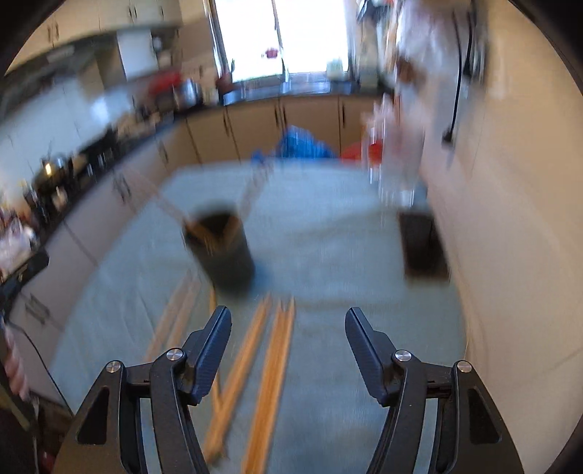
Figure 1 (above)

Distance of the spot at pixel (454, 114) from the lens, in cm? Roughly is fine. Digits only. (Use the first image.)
37
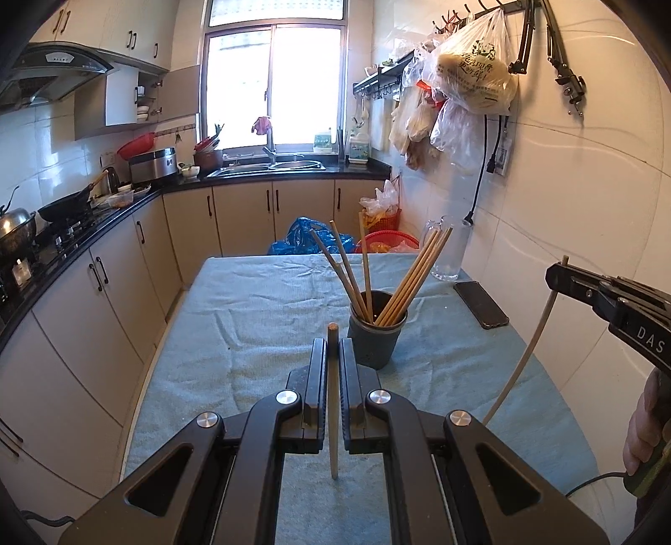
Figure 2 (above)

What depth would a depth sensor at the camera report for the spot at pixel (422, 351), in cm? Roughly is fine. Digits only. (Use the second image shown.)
42
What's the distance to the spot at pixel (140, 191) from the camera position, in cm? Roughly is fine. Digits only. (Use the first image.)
108
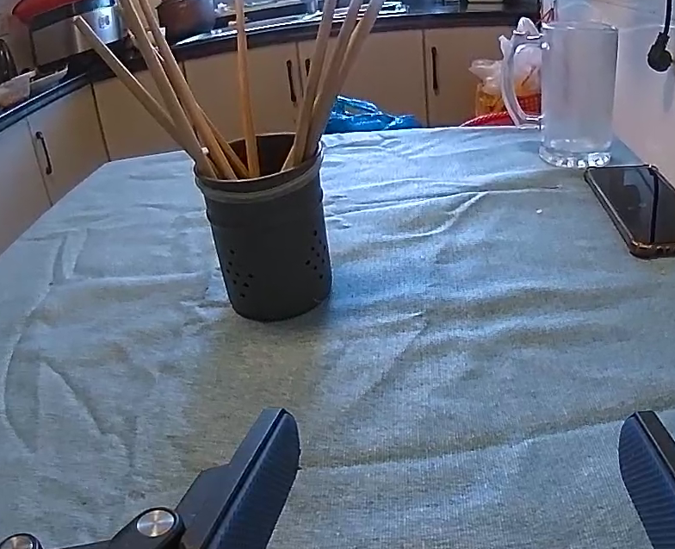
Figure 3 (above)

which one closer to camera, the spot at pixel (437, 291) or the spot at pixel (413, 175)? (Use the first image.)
spot at pixel (437, 291)
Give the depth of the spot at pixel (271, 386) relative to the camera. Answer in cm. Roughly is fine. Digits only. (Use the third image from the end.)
22
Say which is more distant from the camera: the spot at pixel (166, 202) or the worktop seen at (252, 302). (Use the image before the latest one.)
spot at pixel (166, 202)
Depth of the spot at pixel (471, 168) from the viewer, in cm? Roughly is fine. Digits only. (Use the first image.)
36
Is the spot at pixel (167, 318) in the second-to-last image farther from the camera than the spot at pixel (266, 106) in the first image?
Yes
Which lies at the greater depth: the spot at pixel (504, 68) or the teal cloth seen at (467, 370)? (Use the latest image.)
spot at pixel (504, 68)
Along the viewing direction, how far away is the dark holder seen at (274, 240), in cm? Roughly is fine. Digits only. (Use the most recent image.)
31
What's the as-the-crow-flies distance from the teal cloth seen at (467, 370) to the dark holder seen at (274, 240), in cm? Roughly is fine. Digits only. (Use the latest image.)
13
